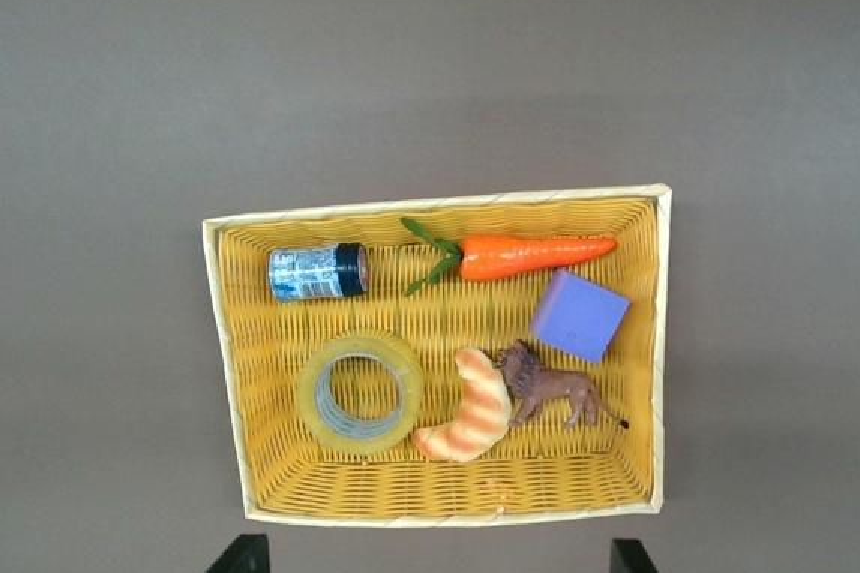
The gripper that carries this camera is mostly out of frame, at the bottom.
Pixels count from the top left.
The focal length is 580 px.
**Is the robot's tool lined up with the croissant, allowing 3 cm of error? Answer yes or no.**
No

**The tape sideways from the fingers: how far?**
It comes to 11 cm to the left.

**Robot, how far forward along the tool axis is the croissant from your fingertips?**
Approximately 38 cm.

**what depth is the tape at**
Close to 58 cm.

